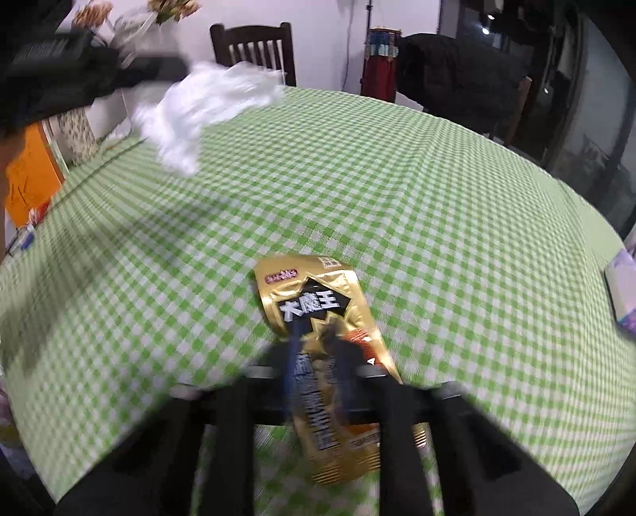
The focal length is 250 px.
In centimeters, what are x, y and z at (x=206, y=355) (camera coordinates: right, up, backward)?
(-6.4, -5.3, -12.5)

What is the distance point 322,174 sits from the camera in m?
0.23

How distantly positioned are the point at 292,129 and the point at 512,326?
1.135ft

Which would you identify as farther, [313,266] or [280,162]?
[280,162]

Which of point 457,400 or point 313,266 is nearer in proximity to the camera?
point 457,400

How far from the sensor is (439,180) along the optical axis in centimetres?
24.2

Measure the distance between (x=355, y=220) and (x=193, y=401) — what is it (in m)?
0.17

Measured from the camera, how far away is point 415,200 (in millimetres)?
214

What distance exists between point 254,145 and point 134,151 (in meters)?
0.25

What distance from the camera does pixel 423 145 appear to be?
293 mm

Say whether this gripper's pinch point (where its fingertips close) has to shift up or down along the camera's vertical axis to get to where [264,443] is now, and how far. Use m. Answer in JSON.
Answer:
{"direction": "down", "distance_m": 0.054}

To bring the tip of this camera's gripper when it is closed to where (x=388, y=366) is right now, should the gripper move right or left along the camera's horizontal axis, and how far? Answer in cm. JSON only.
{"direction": "right", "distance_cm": 3.7}

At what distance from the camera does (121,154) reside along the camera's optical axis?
12.09 inches

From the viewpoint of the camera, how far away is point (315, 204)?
0.672 ft

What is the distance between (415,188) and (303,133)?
0.559ft

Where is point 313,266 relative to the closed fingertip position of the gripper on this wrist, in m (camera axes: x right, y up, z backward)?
(-0.003, 0.035, -0.021)

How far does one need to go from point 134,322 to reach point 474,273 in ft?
0.83

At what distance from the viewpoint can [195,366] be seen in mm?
120

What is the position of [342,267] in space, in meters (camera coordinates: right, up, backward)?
(0.016, -0.002, -0.151)

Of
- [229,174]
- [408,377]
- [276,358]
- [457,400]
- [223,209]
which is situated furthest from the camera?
[229,174]

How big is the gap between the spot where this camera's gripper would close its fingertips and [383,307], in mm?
45

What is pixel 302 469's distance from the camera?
0.09 meters

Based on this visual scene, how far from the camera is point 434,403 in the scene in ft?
0.21

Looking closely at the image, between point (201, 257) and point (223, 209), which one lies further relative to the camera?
point (223, 209)

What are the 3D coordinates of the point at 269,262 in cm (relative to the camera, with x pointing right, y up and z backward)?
(-3.0, 0.1, -15.4)

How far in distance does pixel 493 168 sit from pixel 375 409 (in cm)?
38.8

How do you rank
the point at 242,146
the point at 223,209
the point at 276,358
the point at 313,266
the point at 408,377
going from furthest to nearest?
the point at 242,146 → the point at 223,209 → the point at 313,266 → the point at 408,377 → the point at 276,358
